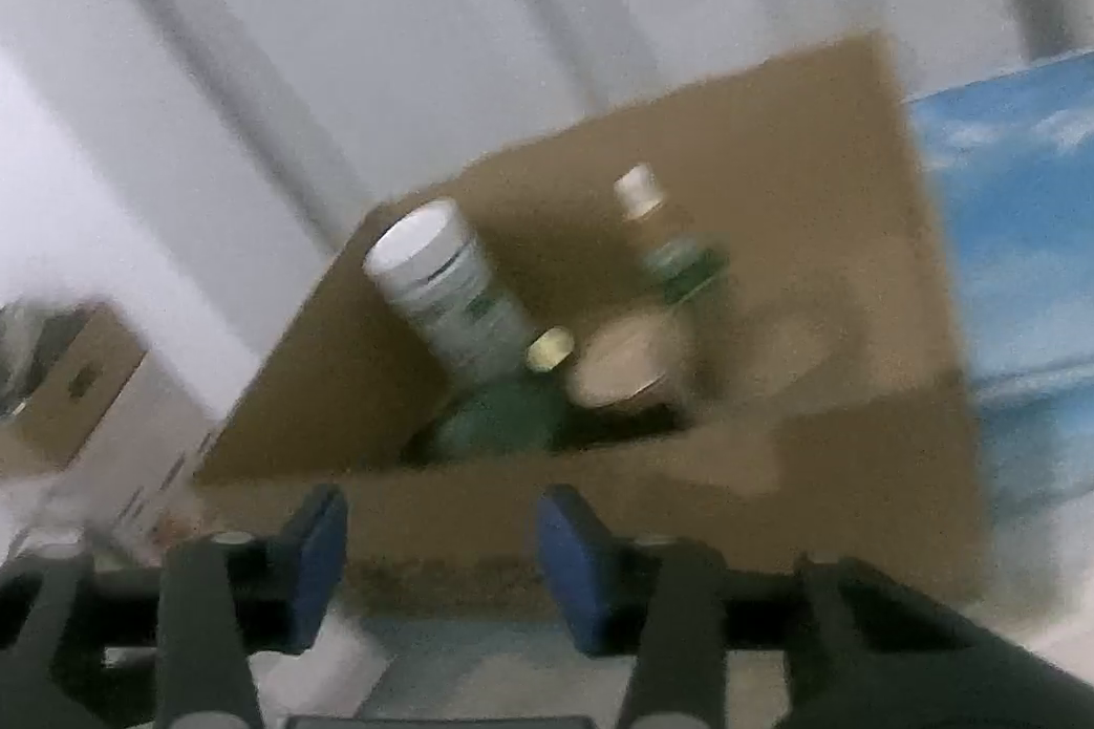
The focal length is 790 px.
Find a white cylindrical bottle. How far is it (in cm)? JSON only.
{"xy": [430, 266], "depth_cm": 40.4}
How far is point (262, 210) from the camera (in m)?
1.33
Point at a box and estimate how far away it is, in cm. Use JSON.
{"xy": [40, 437], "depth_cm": 113.4}
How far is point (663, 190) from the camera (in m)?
0.39
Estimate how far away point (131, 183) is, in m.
1.12
